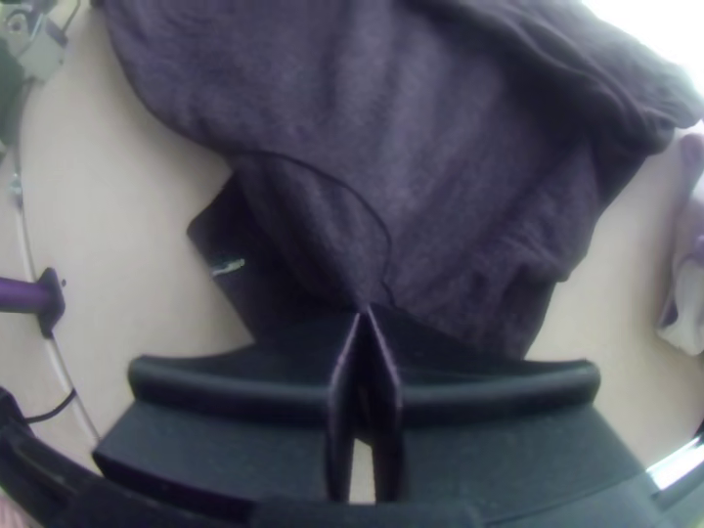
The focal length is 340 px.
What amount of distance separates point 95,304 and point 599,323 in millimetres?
355

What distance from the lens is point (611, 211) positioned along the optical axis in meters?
0.17

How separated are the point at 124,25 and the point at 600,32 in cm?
42.2

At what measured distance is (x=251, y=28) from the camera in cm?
18.8

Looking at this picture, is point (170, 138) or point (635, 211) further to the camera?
point (170, 138)

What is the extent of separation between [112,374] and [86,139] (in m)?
0.21

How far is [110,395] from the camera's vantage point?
0.19m

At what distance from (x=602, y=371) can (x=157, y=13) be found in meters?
0.46

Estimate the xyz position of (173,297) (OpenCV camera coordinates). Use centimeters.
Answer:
(-11.6, 2.5, 19.6)

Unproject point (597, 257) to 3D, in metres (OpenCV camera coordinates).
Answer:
(0.156, 0.001, 0.173)

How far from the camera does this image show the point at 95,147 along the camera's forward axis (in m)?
0.22

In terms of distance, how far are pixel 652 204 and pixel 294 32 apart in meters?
0.29

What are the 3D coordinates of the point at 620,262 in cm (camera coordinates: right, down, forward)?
(17.7, 0.5, 17.1)

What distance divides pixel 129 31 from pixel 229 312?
0.896ft

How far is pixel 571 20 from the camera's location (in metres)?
0.17

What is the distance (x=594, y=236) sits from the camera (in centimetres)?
17.5

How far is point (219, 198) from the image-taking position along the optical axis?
0.631 feet

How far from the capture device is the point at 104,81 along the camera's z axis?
23.0 cm

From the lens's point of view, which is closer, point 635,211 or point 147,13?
point 635,211

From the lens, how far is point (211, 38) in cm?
19.2
